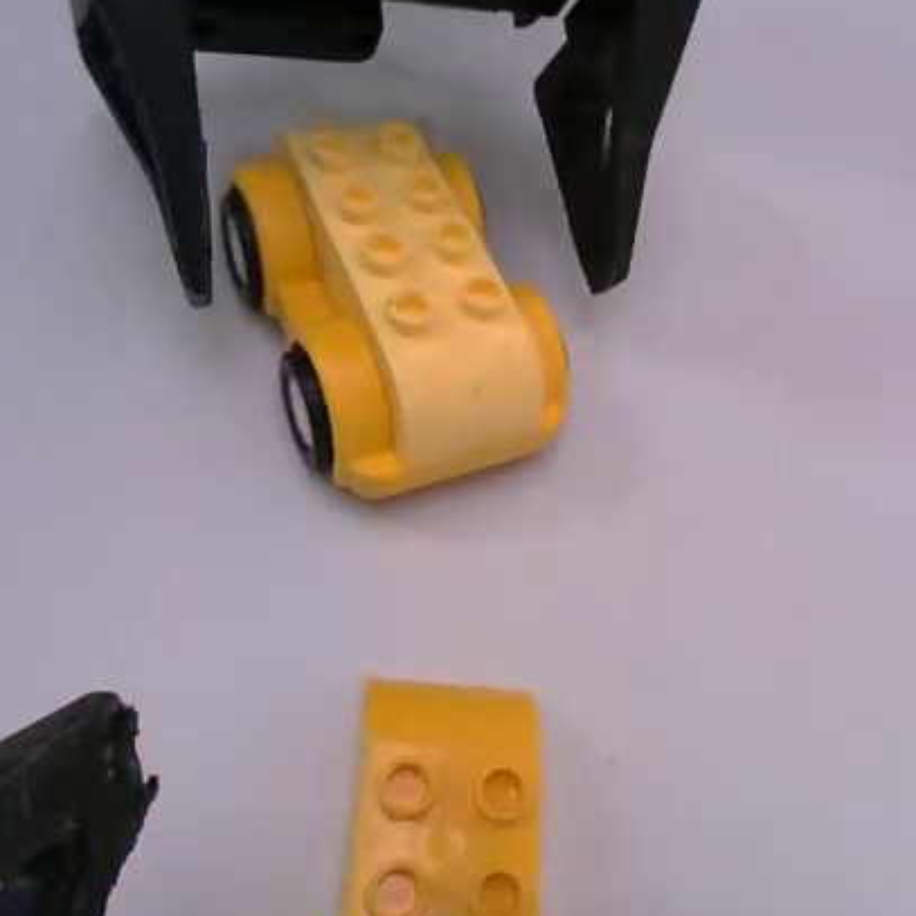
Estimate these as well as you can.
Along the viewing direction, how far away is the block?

0.147 m or so.

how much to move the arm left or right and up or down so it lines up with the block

Shift 0.021 m left and 0.051 m down.

